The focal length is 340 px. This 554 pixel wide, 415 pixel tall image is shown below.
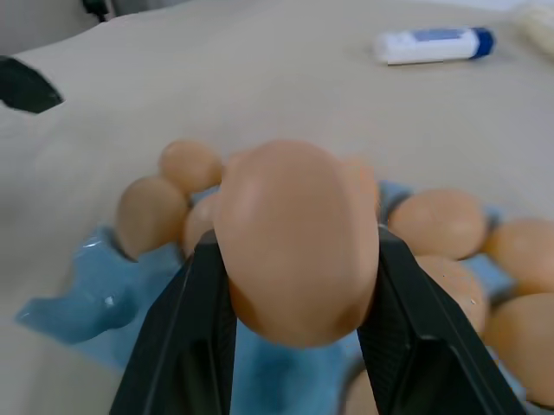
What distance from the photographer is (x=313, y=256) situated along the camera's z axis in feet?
0.211

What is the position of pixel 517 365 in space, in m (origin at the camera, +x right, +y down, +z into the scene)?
(0.084, 0.055, 0.117)

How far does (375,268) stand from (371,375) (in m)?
0.023

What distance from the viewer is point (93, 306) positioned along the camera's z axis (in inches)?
5.90

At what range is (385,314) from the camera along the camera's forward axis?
0.212 ft

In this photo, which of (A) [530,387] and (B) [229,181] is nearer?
(B) [229,181]

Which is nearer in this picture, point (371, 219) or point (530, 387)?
point (371, 219)

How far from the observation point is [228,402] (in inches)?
2.65

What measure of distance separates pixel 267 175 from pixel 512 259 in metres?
0.126

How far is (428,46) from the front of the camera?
0.336m

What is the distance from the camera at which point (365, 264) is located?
6.6 cm

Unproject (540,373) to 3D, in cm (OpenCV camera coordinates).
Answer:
(8.9, 5.5, 11.2)

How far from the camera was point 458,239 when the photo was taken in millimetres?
143

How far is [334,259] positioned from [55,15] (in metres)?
1.102

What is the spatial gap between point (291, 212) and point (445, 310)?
33 mm

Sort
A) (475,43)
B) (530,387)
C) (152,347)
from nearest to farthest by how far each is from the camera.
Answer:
(152,347) → (530,387) → (475,43)

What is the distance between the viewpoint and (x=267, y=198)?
0.221 feet

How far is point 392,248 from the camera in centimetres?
7.4

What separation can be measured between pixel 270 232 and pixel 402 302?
0.027 metres

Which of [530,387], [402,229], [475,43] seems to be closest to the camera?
[530,387]

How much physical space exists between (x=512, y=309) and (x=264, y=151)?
117mm

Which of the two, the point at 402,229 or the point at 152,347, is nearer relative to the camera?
the point at 152,347

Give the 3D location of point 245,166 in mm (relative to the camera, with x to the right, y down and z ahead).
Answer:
(-6, -9, 74)
